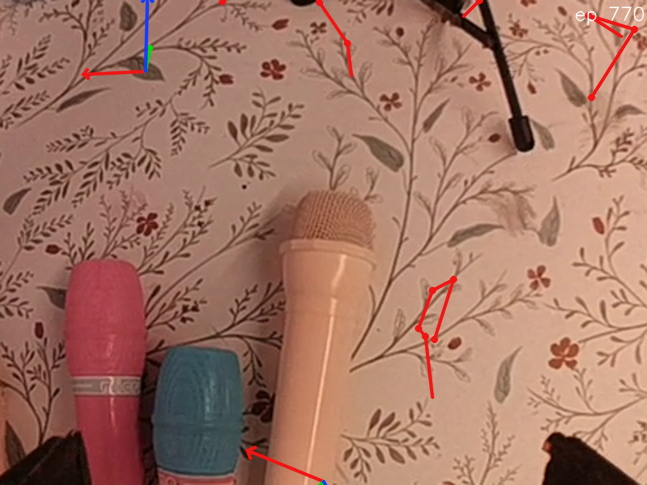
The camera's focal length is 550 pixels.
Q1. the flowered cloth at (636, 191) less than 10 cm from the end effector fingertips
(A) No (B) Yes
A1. (A) No

